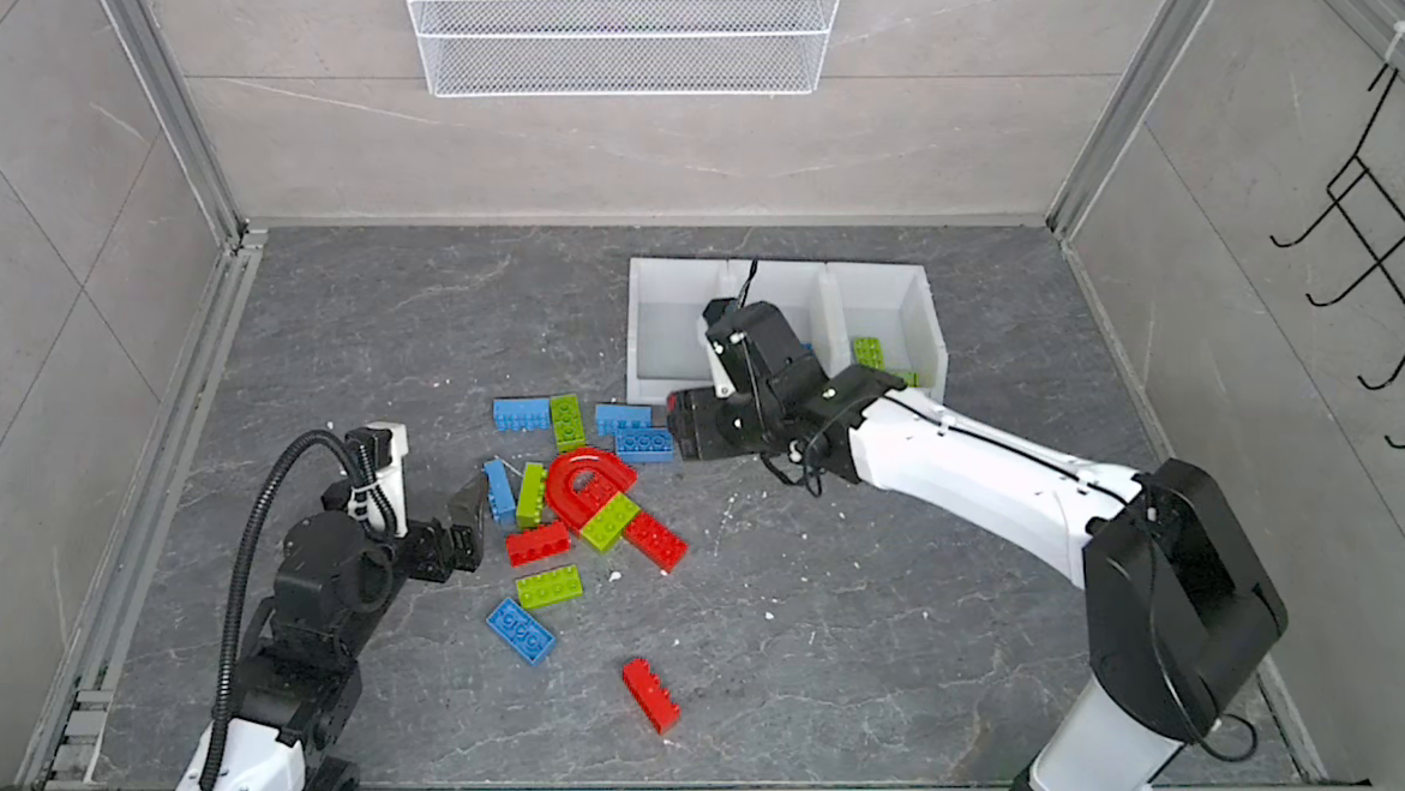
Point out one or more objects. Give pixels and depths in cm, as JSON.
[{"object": "red lego", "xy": [664, 546], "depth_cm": 91.5}, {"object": "green lego", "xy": [566, 411], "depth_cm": 101.7}, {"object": "blue lego left upright", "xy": [504, 503], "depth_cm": 93.2}, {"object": "green lego left upright", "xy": [532, 498], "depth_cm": 93.8}, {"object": "green lego", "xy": [569, 579], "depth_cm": 89.9}, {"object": "green lego under arch", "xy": [611, 522], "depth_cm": 93.0}]
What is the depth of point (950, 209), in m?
1.261
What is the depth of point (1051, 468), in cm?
52.5
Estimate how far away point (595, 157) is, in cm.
118.1
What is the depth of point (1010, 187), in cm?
123.5
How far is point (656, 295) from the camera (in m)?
1.100
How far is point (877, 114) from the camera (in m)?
1.133
